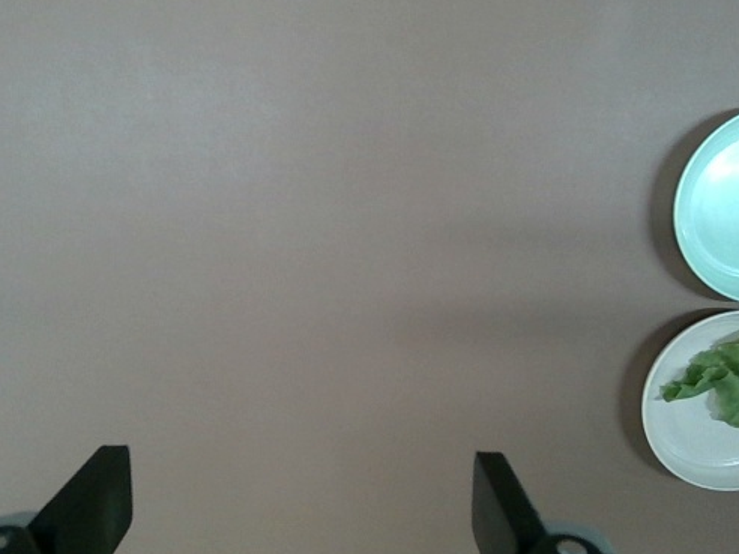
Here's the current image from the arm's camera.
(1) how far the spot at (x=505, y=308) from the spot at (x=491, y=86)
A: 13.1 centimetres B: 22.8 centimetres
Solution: B
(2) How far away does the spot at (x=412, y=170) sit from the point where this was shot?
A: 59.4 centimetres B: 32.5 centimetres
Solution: A
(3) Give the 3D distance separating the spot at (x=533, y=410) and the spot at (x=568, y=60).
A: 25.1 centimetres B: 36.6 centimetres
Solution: B
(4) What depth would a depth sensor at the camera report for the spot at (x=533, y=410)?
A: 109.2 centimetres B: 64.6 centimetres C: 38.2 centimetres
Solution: B
